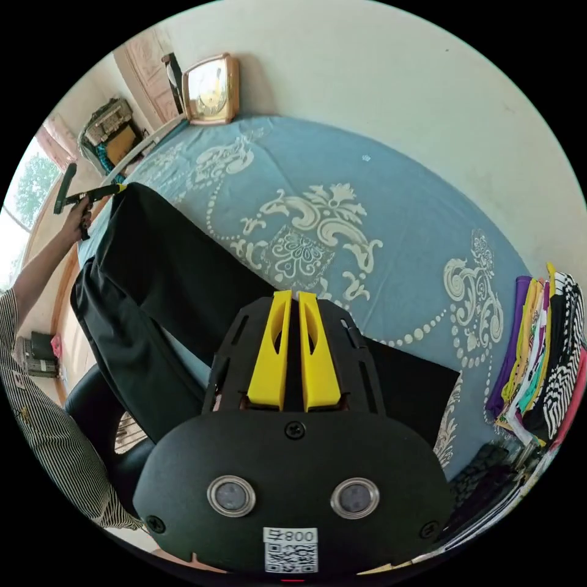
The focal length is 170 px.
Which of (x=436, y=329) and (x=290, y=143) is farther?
(x=290, y=143)

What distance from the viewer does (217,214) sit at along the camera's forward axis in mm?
298

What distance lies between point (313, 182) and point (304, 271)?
19.4 centimetres

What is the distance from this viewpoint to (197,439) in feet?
0.125

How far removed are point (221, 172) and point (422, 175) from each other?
0.494 metres

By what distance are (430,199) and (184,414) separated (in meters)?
0.626

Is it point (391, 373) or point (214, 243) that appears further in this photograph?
point (214, 243)

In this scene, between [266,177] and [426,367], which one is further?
[266,177]

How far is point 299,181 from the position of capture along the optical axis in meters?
0.298

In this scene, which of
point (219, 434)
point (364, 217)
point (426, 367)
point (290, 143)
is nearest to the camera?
point (219, 434)

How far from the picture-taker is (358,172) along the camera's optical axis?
294 millimetres

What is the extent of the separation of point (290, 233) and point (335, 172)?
184 millimetres

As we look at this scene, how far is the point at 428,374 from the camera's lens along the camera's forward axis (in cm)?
20.1

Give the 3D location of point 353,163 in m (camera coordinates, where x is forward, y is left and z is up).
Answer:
(0.301, -0.128, 0.300)

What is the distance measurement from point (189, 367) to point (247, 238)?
0.235 meters

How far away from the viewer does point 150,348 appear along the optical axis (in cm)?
23.3

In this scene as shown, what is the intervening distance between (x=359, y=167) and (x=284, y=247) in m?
0.262

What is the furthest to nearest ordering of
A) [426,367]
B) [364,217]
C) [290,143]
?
1. [290,143]
2. [364,217]
3. [426,367]

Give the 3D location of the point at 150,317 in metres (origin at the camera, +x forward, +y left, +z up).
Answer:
(0.248, 0.272, -0.036)

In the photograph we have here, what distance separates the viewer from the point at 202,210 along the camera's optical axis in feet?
1.001

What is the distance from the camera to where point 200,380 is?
8.81 inches

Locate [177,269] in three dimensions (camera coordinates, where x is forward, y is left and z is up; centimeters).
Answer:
(25.5, 20.9, 4.9)

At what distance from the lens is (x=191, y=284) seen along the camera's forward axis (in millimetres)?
251
